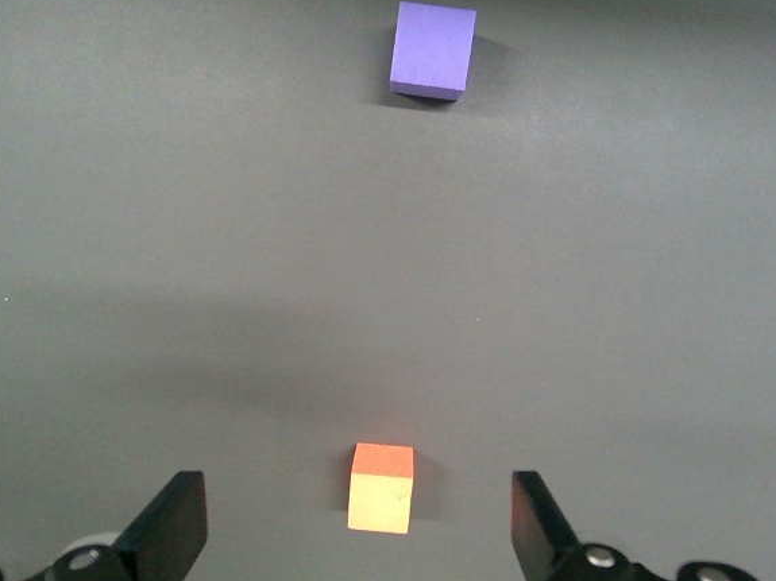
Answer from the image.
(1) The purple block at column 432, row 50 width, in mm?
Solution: 62
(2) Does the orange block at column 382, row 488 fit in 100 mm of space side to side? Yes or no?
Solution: Yes.
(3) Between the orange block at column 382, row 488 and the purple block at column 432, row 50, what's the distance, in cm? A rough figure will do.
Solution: 39
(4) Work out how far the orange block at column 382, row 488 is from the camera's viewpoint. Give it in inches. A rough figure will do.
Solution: 20
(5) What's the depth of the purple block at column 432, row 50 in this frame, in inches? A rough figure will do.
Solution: 16
